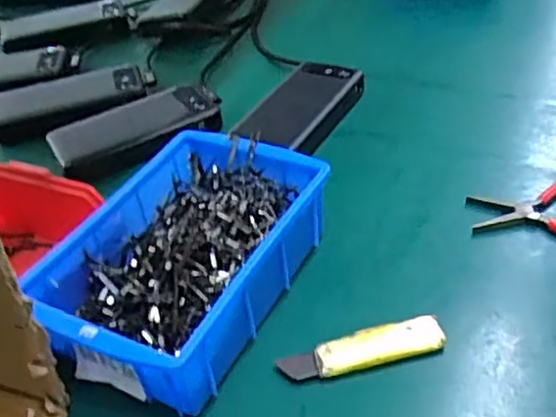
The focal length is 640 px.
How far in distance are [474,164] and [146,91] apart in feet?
1.19

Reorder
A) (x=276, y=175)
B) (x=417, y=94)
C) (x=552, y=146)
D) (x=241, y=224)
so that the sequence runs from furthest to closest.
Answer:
(x=417, y=94) > (x=552, y=146) > (x=276, y=175) > (x=241, y=224)

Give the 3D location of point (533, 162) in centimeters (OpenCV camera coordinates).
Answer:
(22.4, -4.0, 55.5)

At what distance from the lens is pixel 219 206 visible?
0.44 m

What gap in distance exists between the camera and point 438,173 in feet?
1.83

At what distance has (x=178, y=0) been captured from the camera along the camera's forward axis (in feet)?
2.97

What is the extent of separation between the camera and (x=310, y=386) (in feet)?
1.31

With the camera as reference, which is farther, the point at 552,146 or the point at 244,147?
the point at 552,146

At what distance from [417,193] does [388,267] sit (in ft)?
0.31

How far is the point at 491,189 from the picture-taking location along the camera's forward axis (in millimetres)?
525

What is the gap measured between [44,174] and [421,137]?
0.33 m

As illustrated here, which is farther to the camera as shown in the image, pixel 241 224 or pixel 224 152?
pixel 224 152

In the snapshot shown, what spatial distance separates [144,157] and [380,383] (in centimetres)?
33.3

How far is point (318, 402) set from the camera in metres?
0.39

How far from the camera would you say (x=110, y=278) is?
0.44 metres

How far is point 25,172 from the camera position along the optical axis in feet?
1.65

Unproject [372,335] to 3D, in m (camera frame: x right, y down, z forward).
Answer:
(0.061, 0.083, 0.418)

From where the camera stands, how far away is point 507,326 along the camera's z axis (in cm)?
42.3

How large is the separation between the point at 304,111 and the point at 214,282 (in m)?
0.28

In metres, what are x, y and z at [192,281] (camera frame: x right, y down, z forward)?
(-0.055, 0.047, 0.417)

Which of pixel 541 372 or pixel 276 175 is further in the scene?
pixel 276 175

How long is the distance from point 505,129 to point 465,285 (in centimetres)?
21.1

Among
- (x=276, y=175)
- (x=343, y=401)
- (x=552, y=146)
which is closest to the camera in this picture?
(x=343, y=401)
